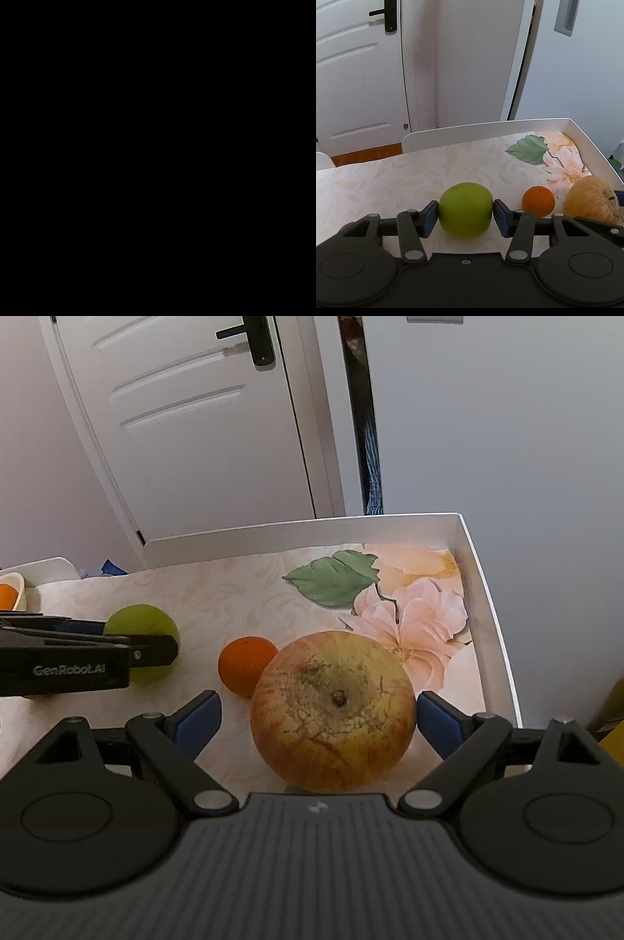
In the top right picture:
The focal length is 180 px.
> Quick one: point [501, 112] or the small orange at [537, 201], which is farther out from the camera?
point [501, 112]
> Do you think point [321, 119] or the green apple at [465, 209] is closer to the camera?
the green apple at [465, 209]
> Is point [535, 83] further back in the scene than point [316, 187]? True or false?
true
